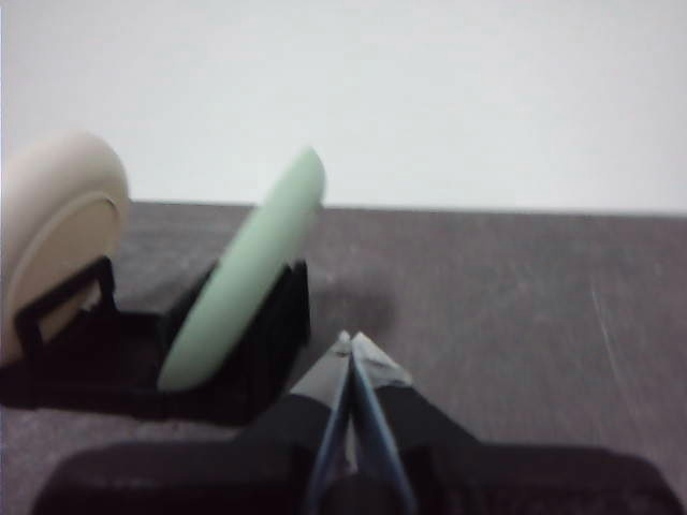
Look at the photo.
Prompt: What's the distance from my viewpoint to the spot at (535, 155) in centimeters? Digits only.
Response: 71.9

Prompt: How far does the camera sit from the spot at (443, 409) in centimeters? Digits only.
Response: 34.6

Prompt: Which of the two, the spot at (523, 363) or the spot at (237, 150), is further from the camera?
Response: spot at (237, 150)

Prompt: Please tell me the depth of the spot at (658, 42) as seen from the camera. Use centimeters. Digits only.
Response: 63.9

Prompt: distance the spot at (443, 409) and the spot at (237, 150)
Use centimeters. Digits only.
Response: 57.4

Prompt: Give me the range from the camera to the spot at (608, 43). Use centimeters. Digits only.
Response: 64.8

Prompt: From the camera, how far is the spot at (550, 205) in centimeters? Digits only.
Response: 74.6

